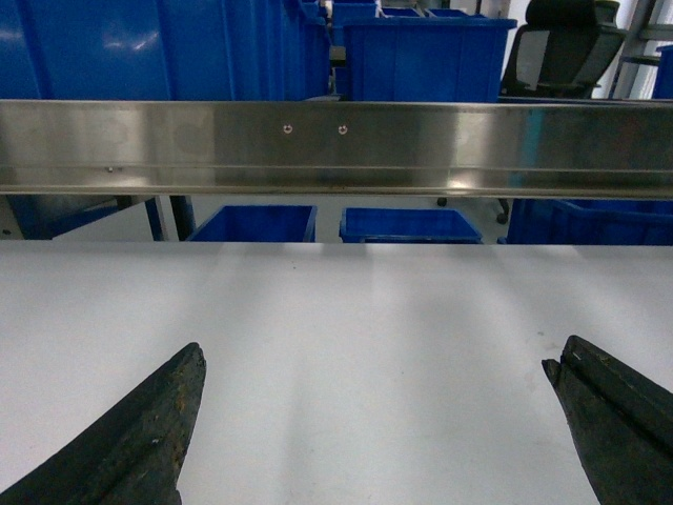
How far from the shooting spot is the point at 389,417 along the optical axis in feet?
1.046

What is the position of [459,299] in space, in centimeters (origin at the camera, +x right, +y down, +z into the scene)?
(12.0, 3.9, 45.2)

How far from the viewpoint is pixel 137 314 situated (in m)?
0.424

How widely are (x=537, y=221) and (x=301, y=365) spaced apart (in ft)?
2.612

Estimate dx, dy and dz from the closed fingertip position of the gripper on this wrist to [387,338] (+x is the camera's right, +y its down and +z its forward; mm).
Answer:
(30, 48, 297)

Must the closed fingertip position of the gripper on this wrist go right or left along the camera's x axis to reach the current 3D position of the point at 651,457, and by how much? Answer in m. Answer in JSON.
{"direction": "right", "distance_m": 0.045}

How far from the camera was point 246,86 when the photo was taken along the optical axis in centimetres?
43.2

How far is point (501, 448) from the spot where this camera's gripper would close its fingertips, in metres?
0.245

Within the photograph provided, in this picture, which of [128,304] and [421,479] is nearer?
[421,479]

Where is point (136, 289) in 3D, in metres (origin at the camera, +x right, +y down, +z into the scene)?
(-0.227, 0.030, 0.459)

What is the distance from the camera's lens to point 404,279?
1.583 ft

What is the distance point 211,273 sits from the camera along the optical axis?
0.489 metres

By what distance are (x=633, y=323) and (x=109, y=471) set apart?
480 millimetres

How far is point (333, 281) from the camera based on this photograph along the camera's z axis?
47.6 cm

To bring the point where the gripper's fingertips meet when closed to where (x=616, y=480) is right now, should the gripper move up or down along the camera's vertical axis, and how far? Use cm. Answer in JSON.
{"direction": "down", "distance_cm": 2.1}

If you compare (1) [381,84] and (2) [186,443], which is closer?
(2) [186,443]

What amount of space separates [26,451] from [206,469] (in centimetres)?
12.9

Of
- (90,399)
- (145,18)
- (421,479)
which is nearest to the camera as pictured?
(421,479)

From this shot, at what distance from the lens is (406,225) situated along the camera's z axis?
61.13 inches

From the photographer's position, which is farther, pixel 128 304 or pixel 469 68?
pixel 469 68

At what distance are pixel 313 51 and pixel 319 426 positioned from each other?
77.1 cm

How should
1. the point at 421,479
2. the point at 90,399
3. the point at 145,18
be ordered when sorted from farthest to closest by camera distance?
the point at 145,18 → the point at 90,399 → the point at 421,479

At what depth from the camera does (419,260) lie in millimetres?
519

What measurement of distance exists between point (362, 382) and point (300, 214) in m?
1.234

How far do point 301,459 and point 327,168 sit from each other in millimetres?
294

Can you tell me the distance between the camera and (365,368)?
0.362 meters

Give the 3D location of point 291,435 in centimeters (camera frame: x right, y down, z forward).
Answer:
(-3.8, 12.3, 30.2)
